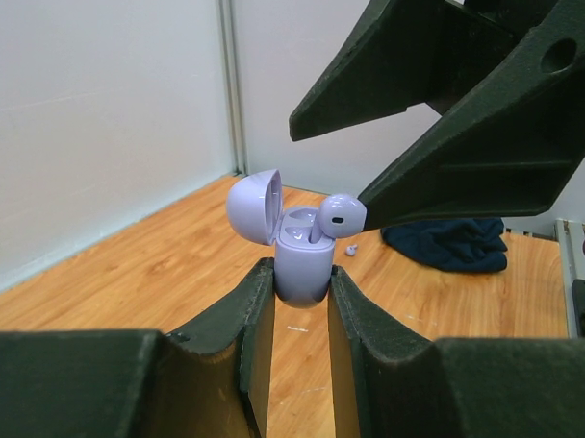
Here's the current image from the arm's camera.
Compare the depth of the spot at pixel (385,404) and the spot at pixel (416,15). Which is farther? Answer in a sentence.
The spot at pixel (416,15) is farther.
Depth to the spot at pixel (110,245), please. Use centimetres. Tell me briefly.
Estimated at 65.4 cm.
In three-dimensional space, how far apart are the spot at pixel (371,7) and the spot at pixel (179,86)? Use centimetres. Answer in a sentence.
My estimate is 71.0 cm.
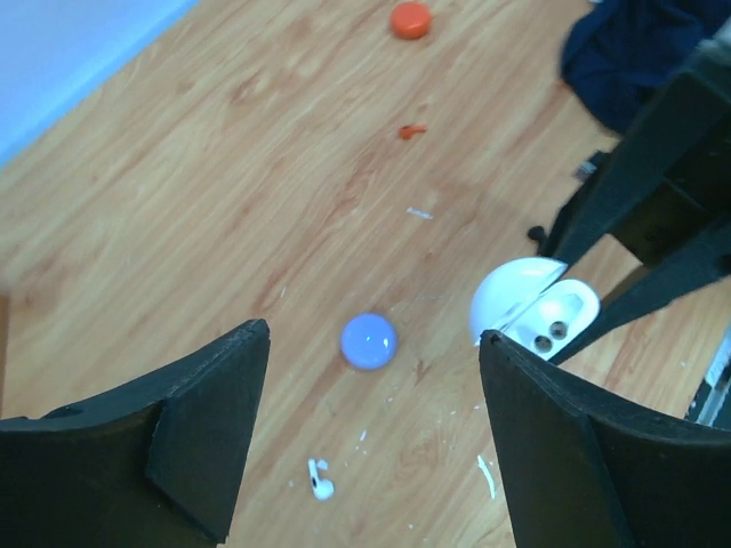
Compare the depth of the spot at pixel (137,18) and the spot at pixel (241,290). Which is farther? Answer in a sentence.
The spot at pixel (137,18) is farther.
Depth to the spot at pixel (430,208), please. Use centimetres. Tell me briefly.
Estimated at 45.6 cm.
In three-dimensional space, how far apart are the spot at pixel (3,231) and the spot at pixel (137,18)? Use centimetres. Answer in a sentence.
My estimate is 30.7 cm.
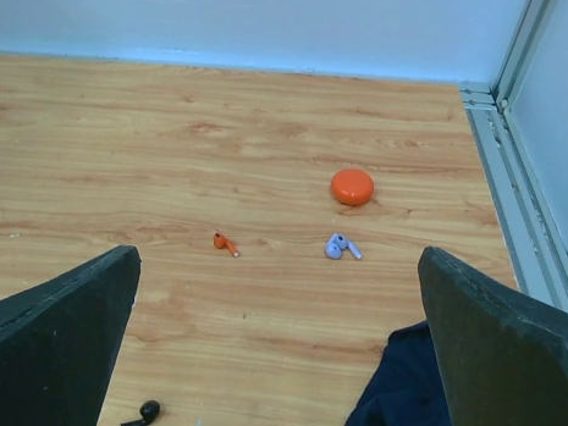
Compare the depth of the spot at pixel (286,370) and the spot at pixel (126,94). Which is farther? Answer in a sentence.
The spot at pixel (126,94) is farther.
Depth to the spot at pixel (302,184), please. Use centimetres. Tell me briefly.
Estimated at 56.3 cm.
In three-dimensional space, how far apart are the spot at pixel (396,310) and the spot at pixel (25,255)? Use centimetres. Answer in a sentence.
My estimate is 37.4 cm.
